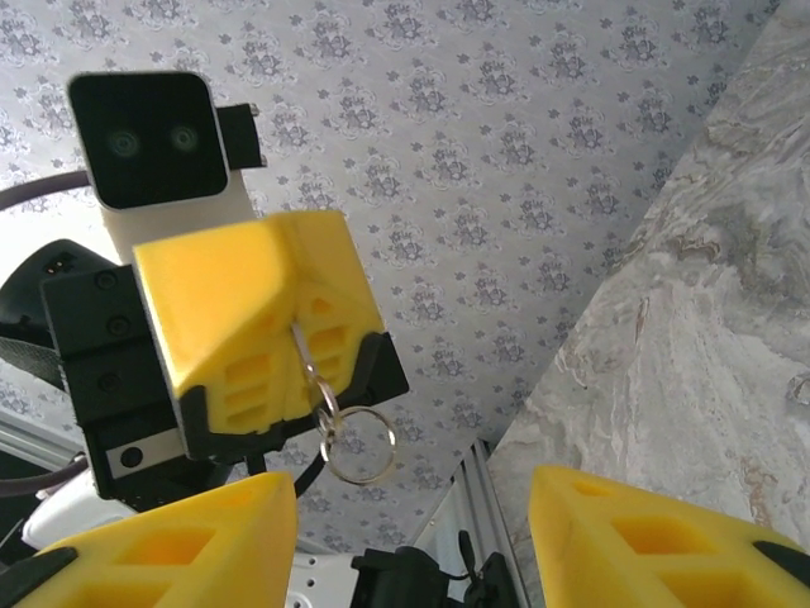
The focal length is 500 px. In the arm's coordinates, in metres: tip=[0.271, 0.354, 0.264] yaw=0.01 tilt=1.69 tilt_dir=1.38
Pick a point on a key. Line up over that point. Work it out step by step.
Key: at (304, 362)
Going straight down, the gripper lands: right of the picture
Error right in the picture ≈ 0.002 m
Error up in the picture ≈ 0.025 m
Picture right, in the arm's axes = (cos(yaw), sin(yaw)) = (cos(0.01), sin(0.01)) = (1.000, 0.010)
Picture up, in the arm's axes = (-sin(yaw), cos(yaw)) = (-0.010, 1.000)
Move = error right × picture right + error up × picture up = 0.002 × (1.000, 0.010) + 0.025 × (-0.010, 1.000) = (0.002, 0.025) m
New position = tip + move = (0.271, 0.354) + (0.002, 0.025) = (0.273, 0.379) m
Length of the move = √(0.002² + 0.025²) = 0.025 m
Lined up already (within 0.02 m)? 0.025 ≥ 0.02, so no
